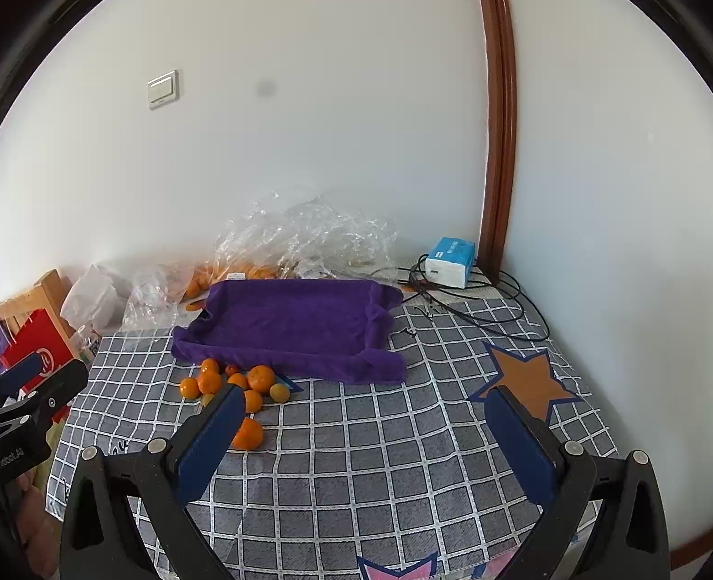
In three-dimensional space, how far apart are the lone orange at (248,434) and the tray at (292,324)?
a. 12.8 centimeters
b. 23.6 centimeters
b. 23.6 centimeters
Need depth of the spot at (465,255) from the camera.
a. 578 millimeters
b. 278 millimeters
a. 578 millimeters
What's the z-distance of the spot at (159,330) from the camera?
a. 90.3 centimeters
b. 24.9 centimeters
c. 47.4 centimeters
c. 47.4 centimeters
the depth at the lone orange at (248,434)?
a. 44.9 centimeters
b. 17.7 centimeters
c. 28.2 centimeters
c. 28.2 centimeters
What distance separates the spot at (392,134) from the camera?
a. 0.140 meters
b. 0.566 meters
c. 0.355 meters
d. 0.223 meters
b. 0.566 meters
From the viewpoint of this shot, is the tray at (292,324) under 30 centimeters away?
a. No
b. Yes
a. No
